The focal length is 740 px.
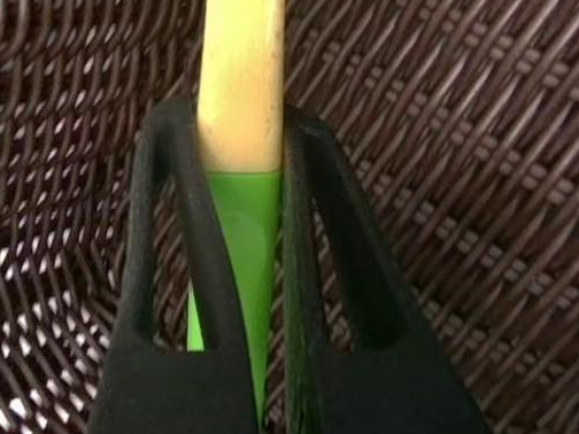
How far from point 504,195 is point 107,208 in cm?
12.1

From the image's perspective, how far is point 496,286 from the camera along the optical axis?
0.178 m

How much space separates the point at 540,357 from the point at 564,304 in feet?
0.047

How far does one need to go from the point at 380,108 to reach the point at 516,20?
35 mm

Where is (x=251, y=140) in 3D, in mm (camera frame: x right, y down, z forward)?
(-6, -12, 116)

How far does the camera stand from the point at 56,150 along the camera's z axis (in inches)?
7.79

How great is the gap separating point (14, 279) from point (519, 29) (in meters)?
0.156

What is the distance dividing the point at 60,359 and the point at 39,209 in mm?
50

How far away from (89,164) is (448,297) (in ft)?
0.341

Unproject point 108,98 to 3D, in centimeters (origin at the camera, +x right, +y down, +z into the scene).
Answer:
(-5.0, -3.3, 19.7)

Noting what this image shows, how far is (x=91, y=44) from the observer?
0.591 ft

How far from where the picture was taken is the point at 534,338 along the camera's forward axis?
17.8 cm

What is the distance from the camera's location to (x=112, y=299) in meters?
0.246

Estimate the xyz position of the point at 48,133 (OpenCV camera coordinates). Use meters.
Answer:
(-0.064, -0.022, 0.191)

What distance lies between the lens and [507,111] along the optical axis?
0.536 ft

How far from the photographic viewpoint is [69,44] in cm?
17.5

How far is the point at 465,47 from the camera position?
0.163m

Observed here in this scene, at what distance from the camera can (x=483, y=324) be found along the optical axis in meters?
0.182
